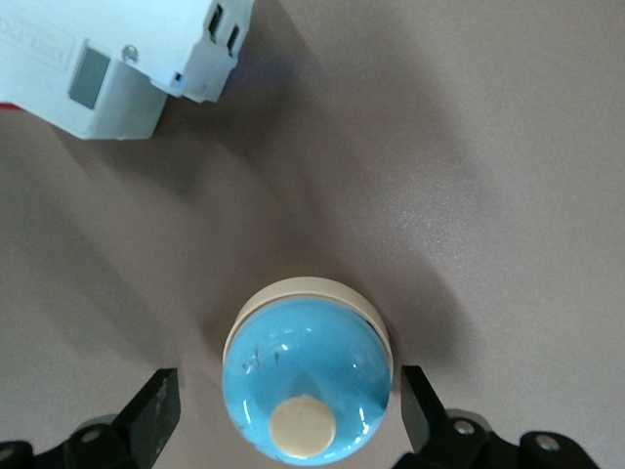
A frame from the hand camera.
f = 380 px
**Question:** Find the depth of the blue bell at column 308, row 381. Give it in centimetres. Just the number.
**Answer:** 11.3

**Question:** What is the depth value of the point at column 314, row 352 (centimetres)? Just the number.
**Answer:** 11.6

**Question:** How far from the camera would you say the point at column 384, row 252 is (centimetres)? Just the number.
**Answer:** 13.7

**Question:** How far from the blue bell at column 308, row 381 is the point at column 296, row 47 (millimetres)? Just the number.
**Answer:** 105

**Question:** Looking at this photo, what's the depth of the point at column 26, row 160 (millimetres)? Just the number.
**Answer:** 136

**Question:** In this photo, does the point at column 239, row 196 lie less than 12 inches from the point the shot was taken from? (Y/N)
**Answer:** Y

